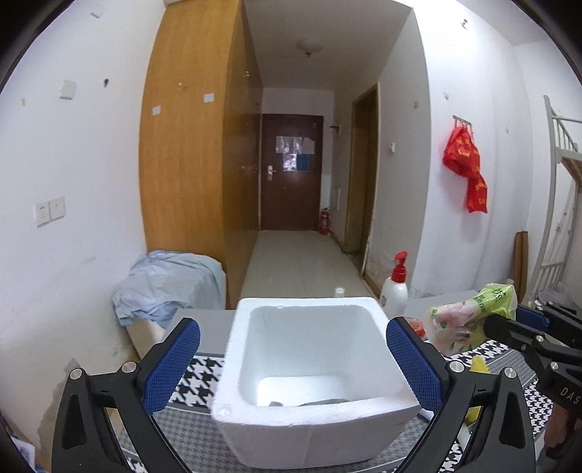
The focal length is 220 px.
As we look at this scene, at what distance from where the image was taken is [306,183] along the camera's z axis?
369.1 cm

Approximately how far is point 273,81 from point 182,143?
2.685 m

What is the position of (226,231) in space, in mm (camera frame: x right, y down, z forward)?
(-429, -138, 1412)

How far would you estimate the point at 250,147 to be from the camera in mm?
2357

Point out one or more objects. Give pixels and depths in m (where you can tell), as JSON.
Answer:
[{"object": "grey cloth", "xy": [313, 402]}, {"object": "white foam box", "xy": [313, 368], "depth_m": 0.313}]

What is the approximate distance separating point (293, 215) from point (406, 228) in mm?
2554

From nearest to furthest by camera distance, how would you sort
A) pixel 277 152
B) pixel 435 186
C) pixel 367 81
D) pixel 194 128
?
pixel 194 128, pixel 435 186, pixel 367 81, pixel 277 152

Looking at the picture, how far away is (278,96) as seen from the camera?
3.116 meters

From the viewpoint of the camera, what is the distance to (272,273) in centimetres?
238.7

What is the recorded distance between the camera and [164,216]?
4.133 feet

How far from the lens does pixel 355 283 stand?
2.204 m

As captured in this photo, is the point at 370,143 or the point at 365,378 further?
the point at 370,143

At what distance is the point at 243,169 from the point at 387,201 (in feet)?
4.381

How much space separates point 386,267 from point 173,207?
1.706 metres

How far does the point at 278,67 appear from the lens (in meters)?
2.268

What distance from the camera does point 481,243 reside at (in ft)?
4.441

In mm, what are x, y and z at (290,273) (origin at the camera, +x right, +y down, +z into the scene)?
(-25, 216, 2421)

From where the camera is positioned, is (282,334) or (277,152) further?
(277,152)
